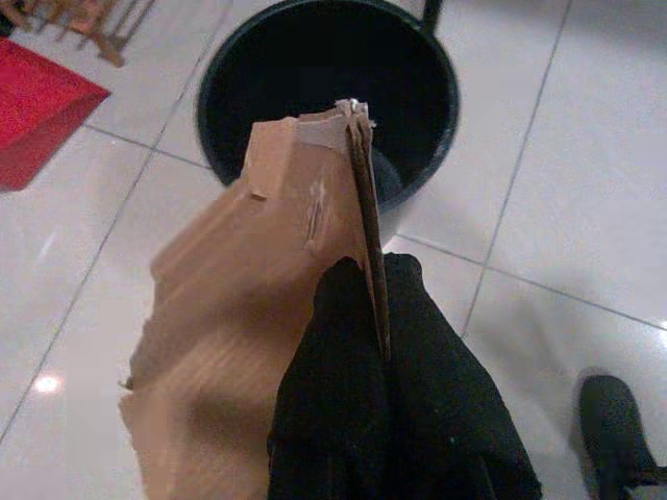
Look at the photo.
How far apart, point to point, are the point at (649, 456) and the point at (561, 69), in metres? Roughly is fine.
Just about 0.54 metres.
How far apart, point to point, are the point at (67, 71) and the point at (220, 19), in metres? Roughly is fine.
Just about 0.26 metres.
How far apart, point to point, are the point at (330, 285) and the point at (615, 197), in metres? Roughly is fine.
Just about 0.66 metres.
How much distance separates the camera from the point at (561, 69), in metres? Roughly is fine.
Roughly 0.65 metres from the viewpoint.
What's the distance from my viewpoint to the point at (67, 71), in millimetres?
That's 688 millimetres.
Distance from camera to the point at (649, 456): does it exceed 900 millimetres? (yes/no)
no
